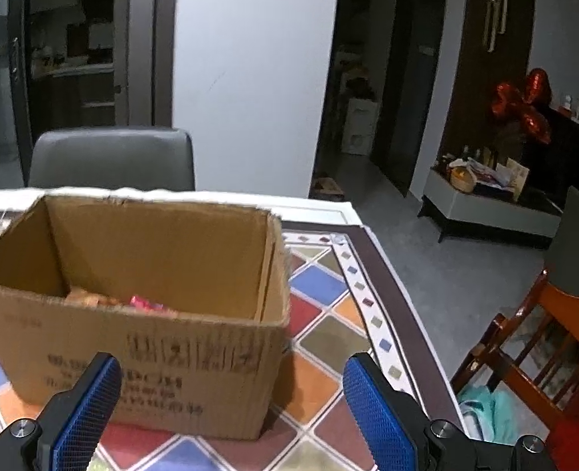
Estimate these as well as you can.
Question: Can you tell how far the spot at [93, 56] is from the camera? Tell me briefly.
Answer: The spot at [93, 56] lies at roughly 287.5 cm from the camera.

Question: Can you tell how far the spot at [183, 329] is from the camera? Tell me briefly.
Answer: The spot at [183, 329] lies at roughly 18.5 cm from the camera.

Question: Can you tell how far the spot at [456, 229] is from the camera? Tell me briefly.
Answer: The spot at [456, 229] lies at roughly 234.3 cm from the camera.

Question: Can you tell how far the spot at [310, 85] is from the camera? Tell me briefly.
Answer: The spot at [310, 85] lies at roughly 130.8 cm from the camera.

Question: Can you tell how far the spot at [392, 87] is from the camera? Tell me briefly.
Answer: The spot at [392, 87] lies at roughly 311.1 cm from the camera.

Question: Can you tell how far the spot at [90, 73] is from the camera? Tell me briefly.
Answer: The spot at [90, 73] lies at roughly 274.6 cm from the camera.

